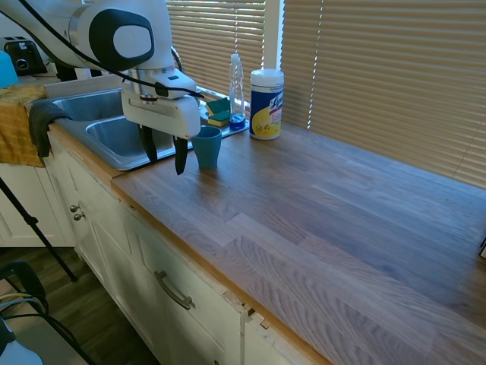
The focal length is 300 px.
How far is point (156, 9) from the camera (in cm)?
49.4
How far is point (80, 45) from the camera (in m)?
0.44
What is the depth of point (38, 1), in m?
0.45
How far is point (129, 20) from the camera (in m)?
0.44
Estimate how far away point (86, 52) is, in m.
0.45
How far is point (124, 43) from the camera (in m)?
0.45
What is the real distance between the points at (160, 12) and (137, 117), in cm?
21.7
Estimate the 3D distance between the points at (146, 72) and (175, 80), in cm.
5.1
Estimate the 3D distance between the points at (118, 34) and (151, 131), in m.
0.25
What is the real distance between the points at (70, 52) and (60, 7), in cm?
7.3
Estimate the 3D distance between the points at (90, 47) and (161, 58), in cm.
12.7
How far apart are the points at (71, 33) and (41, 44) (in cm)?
8.3
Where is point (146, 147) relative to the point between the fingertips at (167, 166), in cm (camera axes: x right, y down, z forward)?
-4.5, -4.2, -0.5
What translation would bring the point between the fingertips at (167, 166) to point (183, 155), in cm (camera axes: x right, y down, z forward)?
4.5, -2.0, -4.6
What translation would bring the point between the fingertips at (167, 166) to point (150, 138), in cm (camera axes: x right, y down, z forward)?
-3.4, -6.0, -1.1
